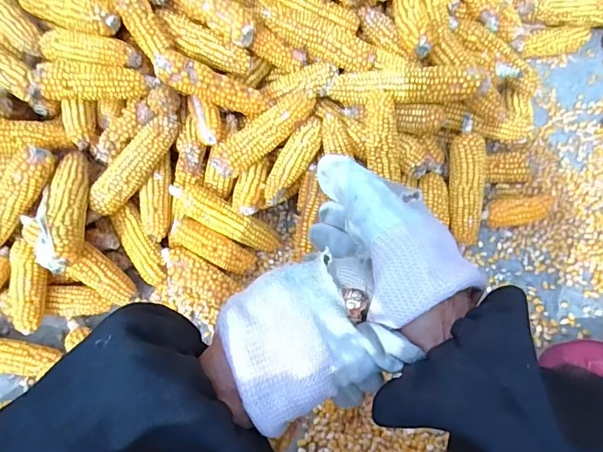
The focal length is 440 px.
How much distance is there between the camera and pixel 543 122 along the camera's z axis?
78.9cm

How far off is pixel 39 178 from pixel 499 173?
27.37 inches

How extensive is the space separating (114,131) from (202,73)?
15.5 cm

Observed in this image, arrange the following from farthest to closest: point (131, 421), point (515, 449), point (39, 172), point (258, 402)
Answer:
point (39, 172)
point (258, 402)
point (131, 421)
point (515, 449)

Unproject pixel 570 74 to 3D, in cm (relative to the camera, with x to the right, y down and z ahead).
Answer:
(51.1, -28.8, 83.5)

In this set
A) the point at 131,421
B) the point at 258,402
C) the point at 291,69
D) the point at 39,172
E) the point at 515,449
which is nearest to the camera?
the point at 515,449

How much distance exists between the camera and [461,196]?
2.217 ft

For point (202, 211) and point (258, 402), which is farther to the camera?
point (202, 211)

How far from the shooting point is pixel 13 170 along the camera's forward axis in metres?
0.607

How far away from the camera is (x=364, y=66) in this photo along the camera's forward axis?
0.656m

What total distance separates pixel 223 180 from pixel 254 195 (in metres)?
0.079

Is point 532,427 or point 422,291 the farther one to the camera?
point 422,291

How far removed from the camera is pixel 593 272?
0.677 metres

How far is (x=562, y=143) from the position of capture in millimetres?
773

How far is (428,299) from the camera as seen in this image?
0.662ft

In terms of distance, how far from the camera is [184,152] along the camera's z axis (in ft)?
2.153

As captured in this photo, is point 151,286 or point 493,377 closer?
point 493,377

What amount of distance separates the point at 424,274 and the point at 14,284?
637mm

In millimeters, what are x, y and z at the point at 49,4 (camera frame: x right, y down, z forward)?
(-356, -313, 621)

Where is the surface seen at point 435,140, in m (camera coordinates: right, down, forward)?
(0.218, -0.140, 0.715)

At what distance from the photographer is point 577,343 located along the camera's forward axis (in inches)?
23.84

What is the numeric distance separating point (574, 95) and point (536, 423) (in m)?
0.853

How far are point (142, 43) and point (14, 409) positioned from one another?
545mm
